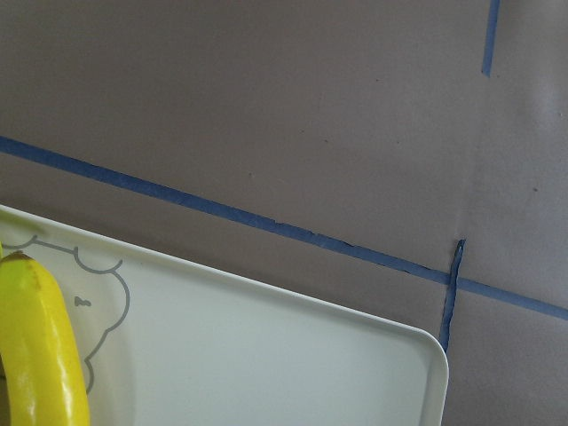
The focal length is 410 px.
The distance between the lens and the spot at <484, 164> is 38.9 centimeters.
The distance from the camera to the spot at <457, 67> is 39.5 centimeters.
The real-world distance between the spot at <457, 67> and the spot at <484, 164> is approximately 9.7 centimeters.
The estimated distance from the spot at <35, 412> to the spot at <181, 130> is 19.9 centimeters.
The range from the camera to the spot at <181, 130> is 30.7 centimeters.
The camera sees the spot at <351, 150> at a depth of 34.8 centimeters.
